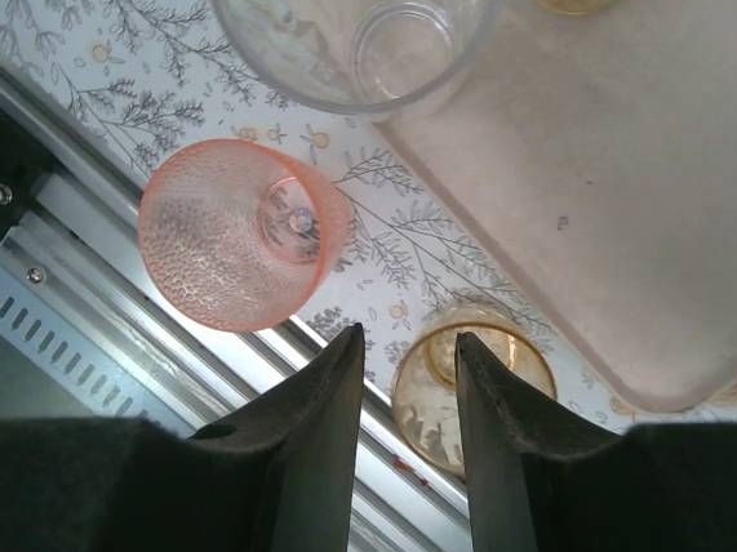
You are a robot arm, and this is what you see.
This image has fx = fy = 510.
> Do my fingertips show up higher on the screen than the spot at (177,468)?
yes
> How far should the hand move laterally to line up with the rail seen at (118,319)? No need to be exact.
left: 19 centimeters
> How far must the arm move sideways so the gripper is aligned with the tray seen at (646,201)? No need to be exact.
right: 12 centimeters
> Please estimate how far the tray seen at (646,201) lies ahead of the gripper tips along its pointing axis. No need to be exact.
12 centimeters
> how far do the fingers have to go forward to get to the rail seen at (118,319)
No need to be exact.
10 centimeters
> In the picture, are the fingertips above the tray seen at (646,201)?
no
